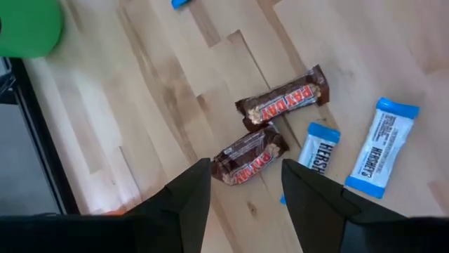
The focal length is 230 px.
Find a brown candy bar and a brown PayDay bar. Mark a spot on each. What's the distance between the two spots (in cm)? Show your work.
Brown candy bar: pixel (247, 157), depth ≈ 25.2 cm
Brown PayDay bar: pixel (304, 91), depth ≈ 23.0 cm
Difference in the image plane ≈ 8.9 cm
Depth difference = 25.2 − 23.0 = 2.2 cm
Total distance = √(difference in the image plane² + depth difference²) = √(8.9² + 2.2²) = 9.2 cm
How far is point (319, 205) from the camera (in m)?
0.07
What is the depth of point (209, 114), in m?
0.29
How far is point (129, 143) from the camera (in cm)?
33.1
